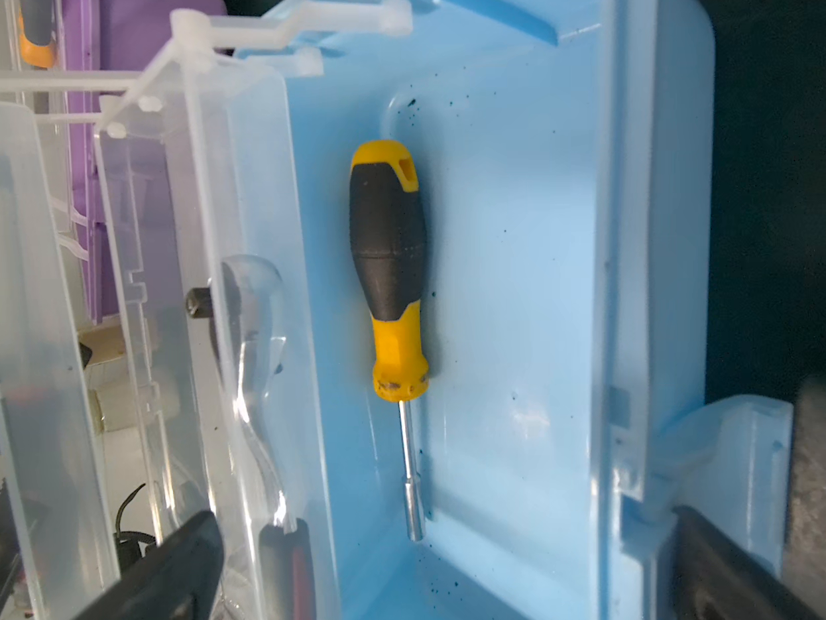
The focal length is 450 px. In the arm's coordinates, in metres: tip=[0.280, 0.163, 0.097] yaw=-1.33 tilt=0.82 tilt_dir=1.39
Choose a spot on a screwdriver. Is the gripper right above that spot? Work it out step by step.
Screwdriver: pixel (389, 229)
Going straight down, the gripper lands at: (602, 415)
Offset right in the picture: about -0.079 m
Offset up in the picture: about 0.059 m
Picture right, in the arm's axes = (cos(yaw), sin(yaw)) = (cos(-1.33), sin(-1.33)) = (0.238, -0.971)
Picture up, in the arm's axes = (-sin(yaw), cos(yaw)) = (0.971, 0.238)
Move = offset right * picture right + offset up * picture up = -0.079 * (0.238, -0.971) + 0.059 * (0.971, 0.238) = (0.038, 0.091) m
New position = tip + move = (0.280, 0.163) + (0.038, 0.091) = (0.318, 0.254) m
Distance to move = sqrt(0.038^2 + 0.091^2) = 0.099 m
Lined up (within 0.02 m)? 0.099 >= 0.02, so no
